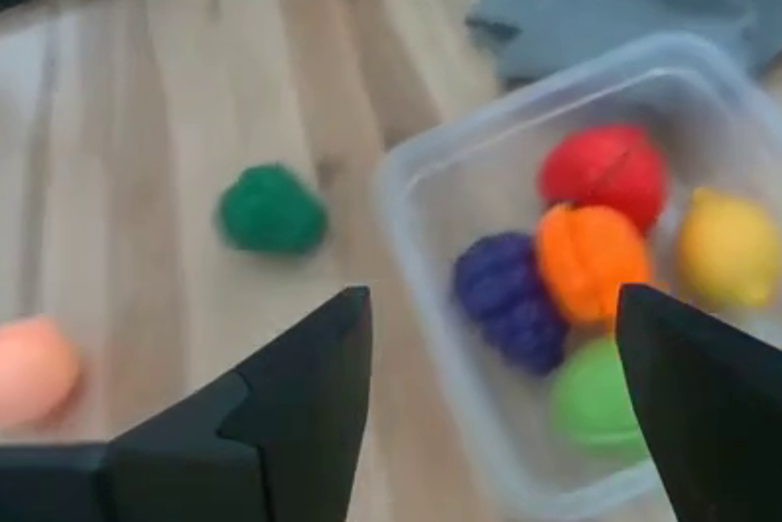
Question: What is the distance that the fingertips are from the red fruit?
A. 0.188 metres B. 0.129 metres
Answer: A

